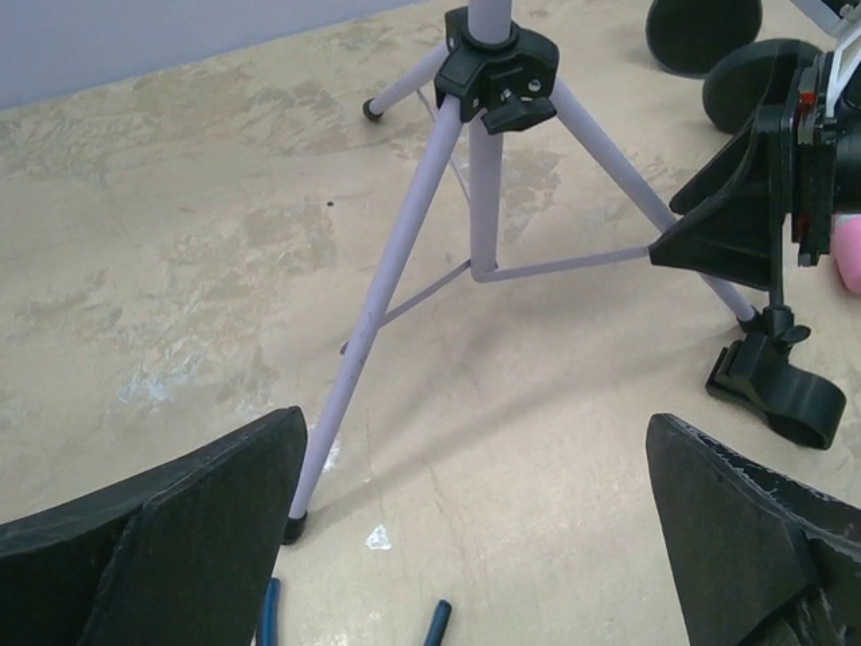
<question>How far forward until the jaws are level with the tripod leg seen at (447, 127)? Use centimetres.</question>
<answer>17.6cm.</answer>
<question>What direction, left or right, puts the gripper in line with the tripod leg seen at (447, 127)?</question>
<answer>Left.</answer>
